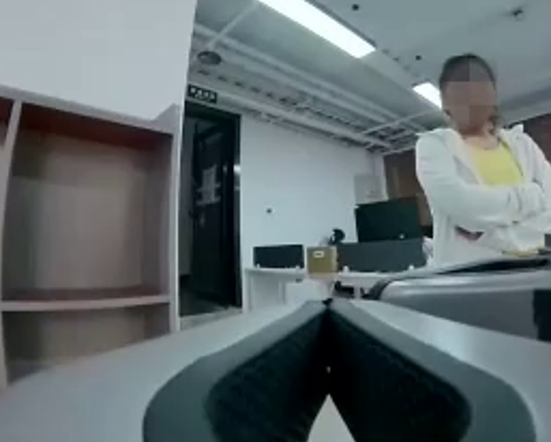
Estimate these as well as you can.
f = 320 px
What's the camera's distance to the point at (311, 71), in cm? About 316.3 centimetres from the camera.
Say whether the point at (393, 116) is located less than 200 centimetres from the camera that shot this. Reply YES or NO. NO.
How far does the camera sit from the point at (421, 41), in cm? It's 258.3 centimetres away.
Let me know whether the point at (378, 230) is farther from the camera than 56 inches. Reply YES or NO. YES.
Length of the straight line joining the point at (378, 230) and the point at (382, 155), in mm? roughly 2784 millimetres
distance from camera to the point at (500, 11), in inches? Close to 79.0 inches.
